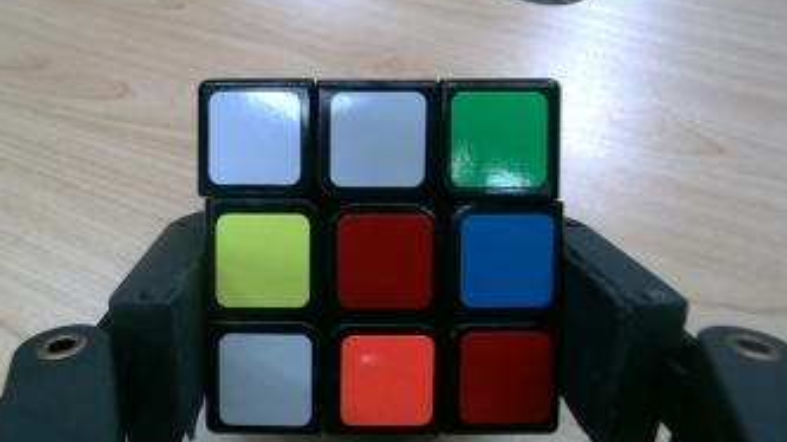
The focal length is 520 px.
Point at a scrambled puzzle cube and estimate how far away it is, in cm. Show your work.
Location: (379, 254)
Endpoints: (380, 81), (380, 431)
Apparent span = 431 - 81 = 350 px
Real span ≈ 5.5 cm
Distance = focal length · real span / apparent span = 520 · 5.5 / 350 = 8.2 cm
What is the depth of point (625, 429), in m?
0.07
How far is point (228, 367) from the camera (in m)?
0.08
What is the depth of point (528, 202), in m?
0.08
